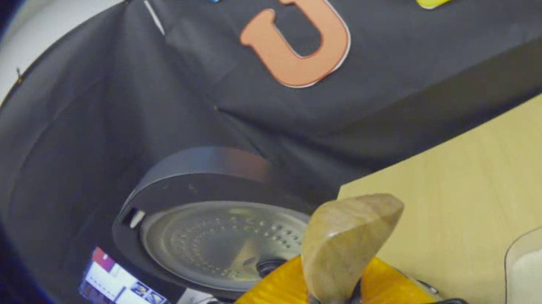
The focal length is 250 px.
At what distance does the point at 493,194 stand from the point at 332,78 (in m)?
0.506

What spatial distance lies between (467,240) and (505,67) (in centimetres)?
45.5

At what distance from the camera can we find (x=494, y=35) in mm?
304

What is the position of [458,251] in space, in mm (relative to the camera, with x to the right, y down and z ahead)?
(298, 190, 282)

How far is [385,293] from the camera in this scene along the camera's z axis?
0.073 meters

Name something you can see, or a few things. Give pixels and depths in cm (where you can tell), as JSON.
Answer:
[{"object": "lid", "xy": [213, 237]}, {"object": "wooden table", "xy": [489, 182], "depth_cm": 32.7}]

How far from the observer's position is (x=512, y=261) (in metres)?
0.182

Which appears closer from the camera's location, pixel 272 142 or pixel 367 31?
pixel 367 31

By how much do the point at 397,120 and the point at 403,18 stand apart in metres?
0.314

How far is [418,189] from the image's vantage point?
0.496 meters

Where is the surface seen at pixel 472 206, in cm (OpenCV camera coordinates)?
(36.5, 11.5, 32.9)

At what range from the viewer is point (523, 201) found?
0.232m

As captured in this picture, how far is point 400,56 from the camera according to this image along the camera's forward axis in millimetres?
477

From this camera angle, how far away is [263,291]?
85 mm

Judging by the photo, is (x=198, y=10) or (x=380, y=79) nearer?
(x=380, y=79)

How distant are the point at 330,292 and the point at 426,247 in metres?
0.396

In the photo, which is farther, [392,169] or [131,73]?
[131,73]

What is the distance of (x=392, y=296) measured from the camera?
70 millimetres
